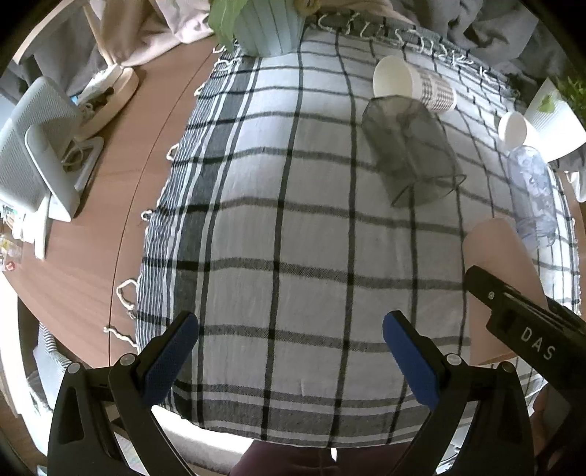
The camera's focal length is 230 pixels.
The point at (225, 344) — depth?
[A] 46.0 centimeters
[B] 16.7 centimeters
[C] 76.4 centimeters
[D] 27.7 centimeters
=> B
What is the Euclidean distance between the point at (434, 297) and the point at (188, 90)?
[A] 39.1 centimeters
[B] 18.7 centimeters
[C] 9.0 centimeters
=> A
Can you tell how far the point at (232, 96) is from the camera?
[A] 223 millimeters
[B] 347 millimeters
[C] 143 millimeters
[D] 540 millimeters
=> A
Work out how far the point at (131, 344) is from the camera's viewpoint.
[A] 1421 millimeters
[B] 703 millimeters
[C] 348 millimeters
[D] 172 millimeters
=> D
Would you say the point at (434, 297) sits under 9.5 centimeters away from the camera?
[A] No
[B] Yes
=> A
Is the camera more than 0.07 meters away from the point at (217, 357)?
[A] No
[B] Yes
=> B
